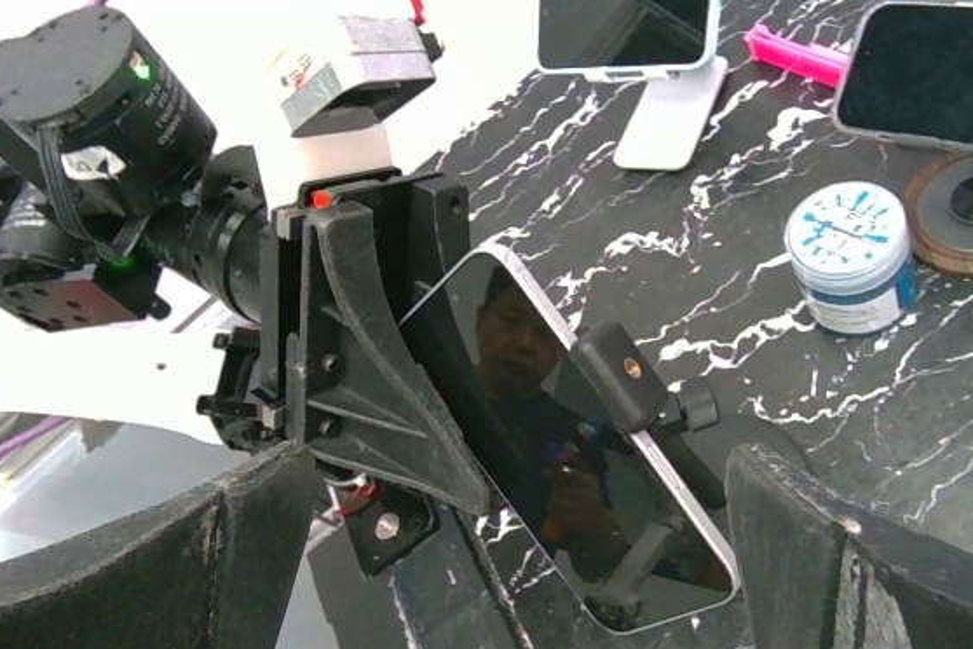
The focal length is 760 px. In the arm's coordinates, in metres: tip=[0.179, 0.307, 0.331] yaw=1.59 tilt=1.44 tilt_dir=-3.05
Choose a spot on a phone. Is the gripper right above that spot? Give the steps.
Phone: pixel (588, 482)
Where the gripper would land: (718, 607)
Gap right in the picture ≈ -0.032 m
Gap up in the picture ≈ 0.041 m
Picture right, in the arm's axes = (cos(yaw), sin(yaw)) = (cos(1.59), sin(1.59)) = (-0.019, 1.000)
Picture up, in the arm's axes = (-sin(yaw), cos(yaw)) = (-1.000, -0.019)
Move = gap right × picture right + gap up × picture up = -0.032 × (-0.019, 1.000) + 0.041 × (-1.000, -0.019) = (-0.040, -0.033) m
New position = tip + move = (0.179, 0.307) + (-0.040, -0.033) = (0.139, 0.274) m
Distance to move = √((-0.040)² + (-0.033)²) = 0.052 m
Lined up (within 0.02 m)? 0.052 ≥ 0.02, so no
